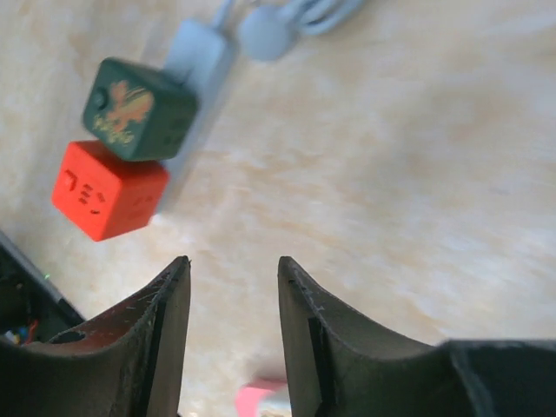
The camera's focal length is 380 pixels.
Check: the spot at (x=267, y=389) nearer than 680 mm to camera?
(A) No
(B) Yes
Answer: B
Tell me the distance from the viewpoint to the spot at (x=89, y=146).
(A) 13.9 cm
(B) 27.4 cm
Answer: B
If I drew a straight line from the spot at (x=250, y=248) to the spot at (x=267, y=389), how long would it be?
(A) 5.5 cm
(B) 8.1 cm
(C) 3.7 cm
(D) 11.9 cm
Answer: D
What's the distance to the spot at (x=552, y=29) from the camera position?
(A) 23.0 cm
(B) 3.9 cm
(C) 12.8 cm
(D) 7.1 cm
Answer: A
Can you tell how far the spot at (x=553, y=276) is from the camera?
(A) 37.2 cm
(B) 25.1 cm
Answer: B
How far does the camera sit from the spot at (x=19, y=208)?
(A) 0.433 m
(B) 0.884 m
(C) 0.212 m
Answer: A
